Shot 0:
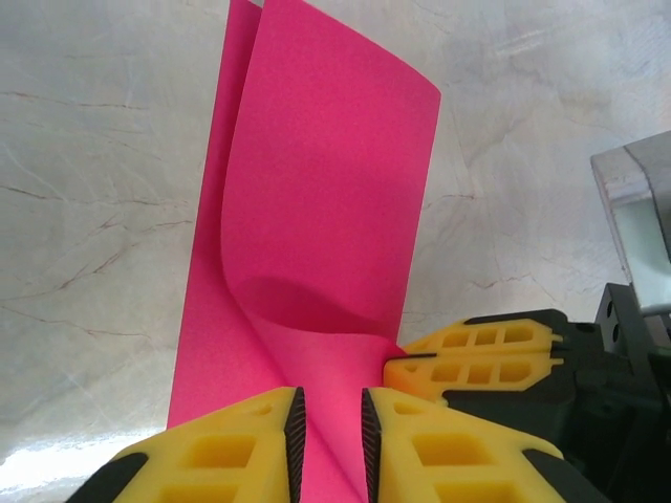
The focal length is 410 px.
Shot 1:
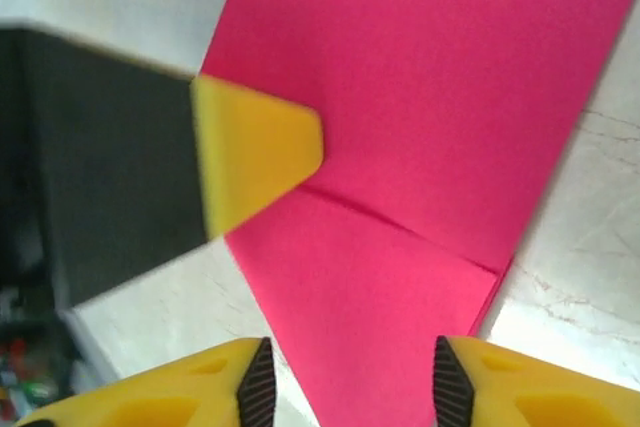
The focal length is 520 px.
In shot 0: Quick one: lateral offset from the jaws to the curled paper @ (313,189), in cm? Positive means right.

-0.6

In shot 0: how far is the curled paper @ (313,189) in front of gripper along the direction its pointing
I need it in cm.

7.9

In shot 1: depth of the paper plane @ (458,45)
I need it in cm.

14.3

